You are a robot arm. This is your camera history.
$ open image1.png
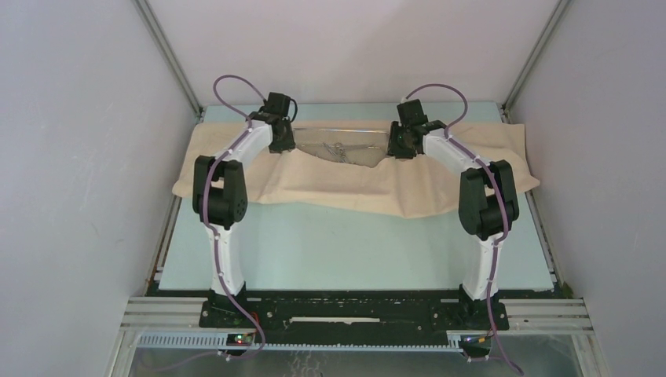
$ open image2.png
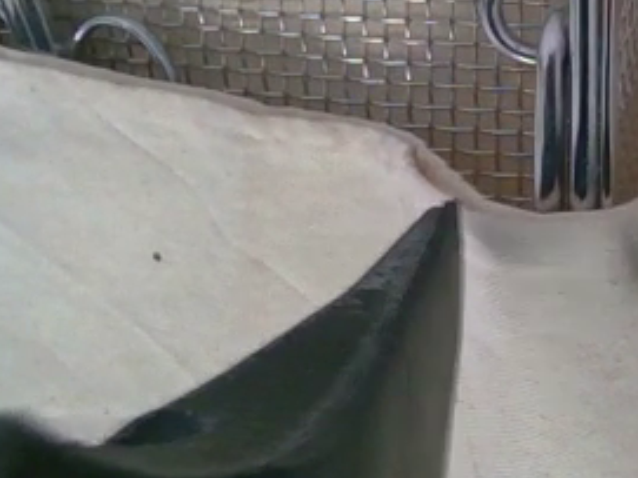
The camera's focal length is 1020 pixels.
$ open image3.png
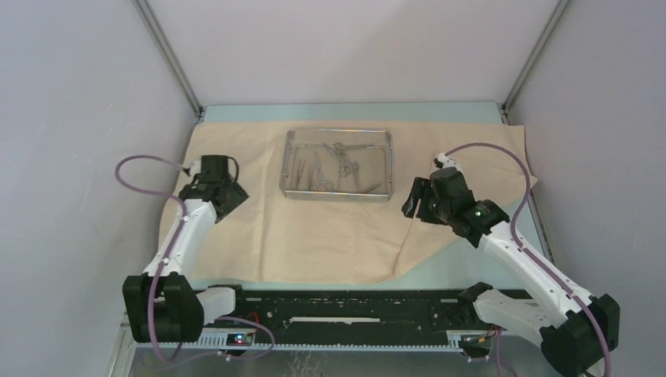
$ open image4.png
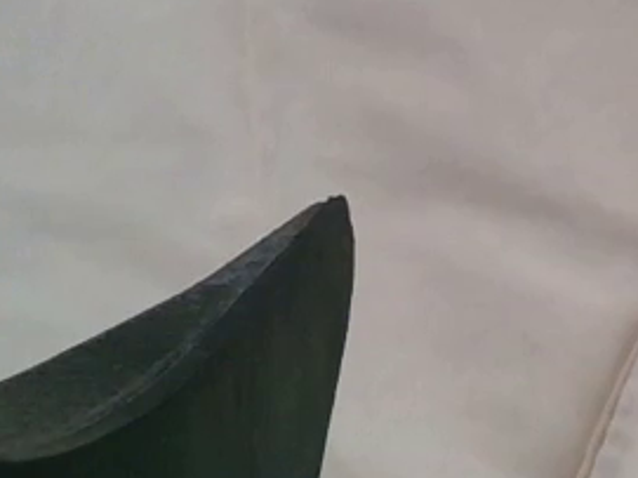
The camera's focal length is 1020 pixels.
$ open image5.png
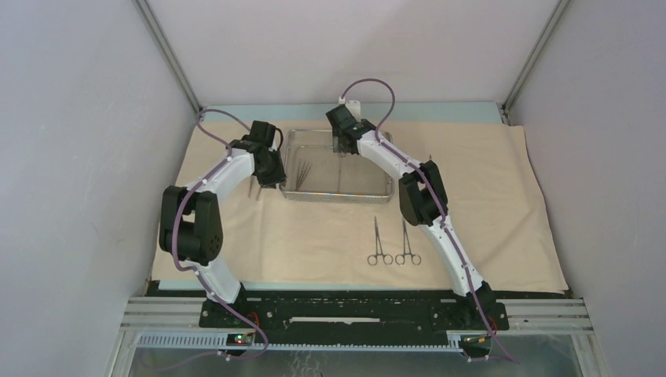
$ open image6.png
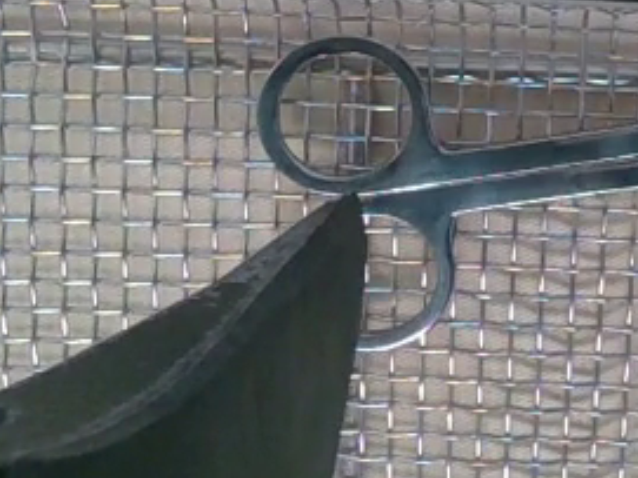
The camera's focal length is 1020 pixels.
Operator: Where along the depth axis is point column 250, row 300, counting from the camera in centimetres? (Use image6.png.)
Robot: 11.1
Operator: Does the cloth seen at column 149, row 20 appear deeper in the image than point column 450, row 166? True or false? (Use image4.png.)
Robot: true
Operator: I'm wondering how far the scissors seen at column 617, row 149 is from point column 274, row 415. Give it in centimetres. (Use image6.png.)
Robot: 8.1
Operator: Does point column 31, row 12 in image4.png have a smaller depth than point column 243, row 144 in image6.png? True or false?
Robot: false
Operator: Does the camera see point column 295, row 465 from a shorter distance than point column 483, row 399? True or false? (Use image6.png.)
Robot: true
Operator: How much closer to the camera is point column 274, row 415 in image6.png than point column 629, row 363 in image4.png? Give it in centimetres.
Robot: 17.9
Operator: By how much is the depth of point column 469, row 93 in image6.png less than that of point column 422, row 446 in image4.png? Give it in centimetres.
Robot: 16.8
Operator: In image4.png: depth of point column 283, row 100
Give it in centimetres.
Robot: 33.2
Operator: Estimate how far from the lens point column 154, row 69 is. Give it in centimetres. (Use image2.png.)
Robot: 25.4
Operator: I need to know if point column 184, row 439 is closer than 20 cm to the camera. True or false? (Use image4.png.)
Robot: true
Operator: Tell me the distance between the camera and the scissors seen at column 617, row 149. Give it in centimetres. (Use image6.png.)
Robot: 16.3
